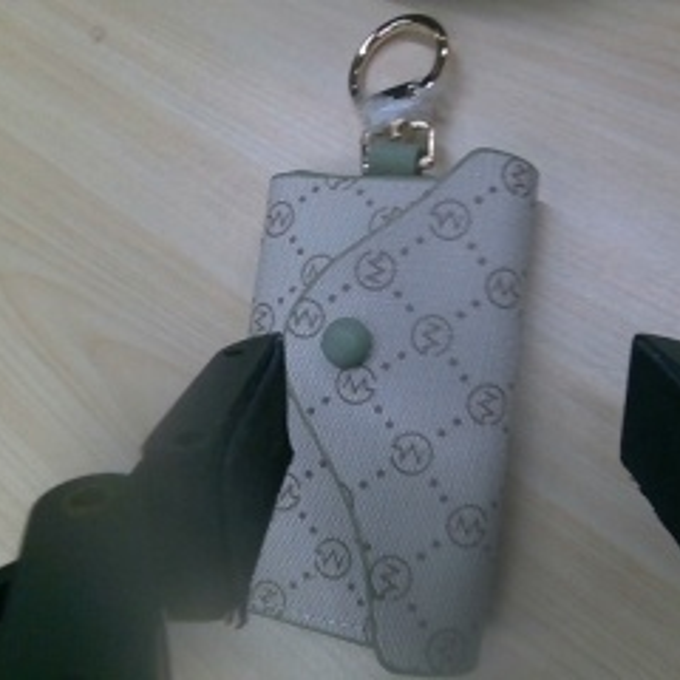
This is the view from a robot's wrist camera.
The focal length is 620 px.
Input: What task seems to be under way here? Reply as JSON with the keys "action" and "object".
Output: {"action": "grasping", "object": "key pouch"}
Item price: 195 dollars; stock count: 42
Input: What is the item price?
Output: 195 dollars
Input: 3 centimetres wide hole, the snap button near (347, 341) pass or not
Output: Yep
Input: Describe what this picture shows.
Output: A pale patterned pouch with green trim and a ring at the top lies on a light wood-look surface between two dark gripper jaws.
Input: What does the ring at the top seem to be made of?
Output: Shiny metal
